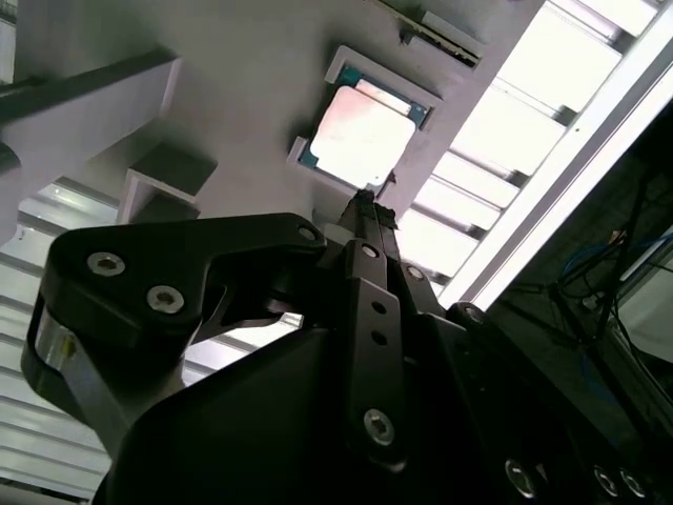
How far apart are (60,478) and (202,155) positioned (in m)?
0.406

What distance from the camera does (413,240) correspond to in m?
0.263

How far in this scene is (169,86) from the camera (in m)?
0.210

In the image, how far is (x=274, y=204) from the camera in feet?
0.805

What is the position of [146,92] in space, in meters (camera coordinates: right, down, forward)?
(-0.084, -0.071, 0.185)

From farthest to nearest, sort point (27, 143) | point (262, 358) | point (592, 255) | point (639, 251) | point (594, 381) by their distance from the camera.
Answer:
point (594, 381) > point (592, 255) > point (639, 251) > point (27, 143) > point (262, 358)

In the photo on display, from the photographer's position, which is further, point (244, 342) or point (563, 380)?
point (563, 380)

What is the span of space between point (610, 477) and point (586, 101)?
0.653ft

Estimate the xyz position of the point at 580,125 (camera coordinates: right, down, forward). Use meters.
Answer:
(0.132, -0.067, 0.221)

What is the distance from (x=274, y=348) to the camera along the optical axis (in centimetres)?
7.9

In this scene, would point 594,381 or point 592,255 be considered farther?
point 594,381

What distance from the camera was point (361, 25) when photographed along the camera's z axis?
19.4 cm

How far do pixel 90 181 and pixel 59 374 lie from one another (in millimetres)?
201

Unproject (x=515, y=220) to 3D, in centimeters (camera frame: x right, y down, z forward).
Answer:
(11.0, -1.8, 25.3)

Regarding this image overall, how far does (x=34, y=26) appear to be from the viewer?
0.201 meters

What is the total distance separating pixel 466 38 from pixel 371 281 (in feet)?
0.422

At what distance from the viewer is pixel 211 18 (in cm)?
19.5

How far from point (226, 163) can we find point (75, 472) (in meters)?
0.390

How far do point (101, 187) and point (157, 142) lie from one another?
0.165 ft

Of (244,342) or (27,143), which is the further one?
(244,342)

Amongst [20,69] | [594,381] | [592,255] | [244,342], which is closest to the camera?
[20,69]

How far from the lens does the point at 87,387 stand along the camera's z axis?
0.228 feet

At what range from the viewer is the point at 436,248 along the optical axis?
26.6 cm
